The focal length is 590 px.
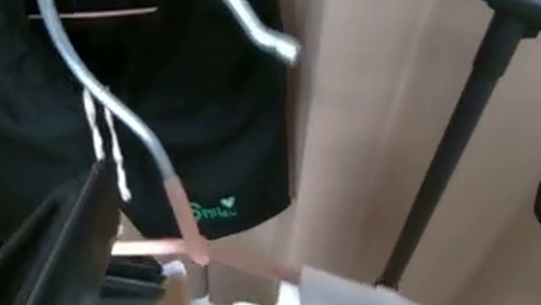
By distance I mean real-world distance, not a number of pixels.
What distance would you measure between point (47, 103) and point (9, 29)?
0.10 metres

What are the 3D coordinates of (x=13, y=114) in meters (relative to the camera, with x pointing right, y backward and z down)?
(-0.283, -0.650, -0.040)

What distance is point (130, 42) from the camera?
68.5 cm

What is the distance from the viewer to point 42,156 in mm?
692

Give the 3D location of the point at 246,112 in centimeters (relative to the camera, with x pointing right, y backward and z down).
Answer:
(-2.9, -70.9, -4.6)

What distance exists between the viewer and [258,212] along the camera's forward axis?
83.9 cm

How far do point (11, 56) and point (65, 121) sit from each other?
0.10 meters

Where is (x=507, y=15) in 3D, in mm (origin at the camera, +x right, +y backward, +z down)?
(140, -346, -80)

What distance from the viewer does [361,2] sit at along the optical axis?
0.66m

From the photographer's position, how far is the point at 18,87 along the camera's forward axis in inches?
24.68

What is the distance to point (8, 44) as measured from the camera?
0.58 metres

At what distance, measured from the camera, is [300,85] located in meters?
0.78

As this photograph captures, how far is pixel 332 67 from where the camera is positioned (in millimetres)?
732

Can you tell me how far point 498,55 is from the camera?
369 mm
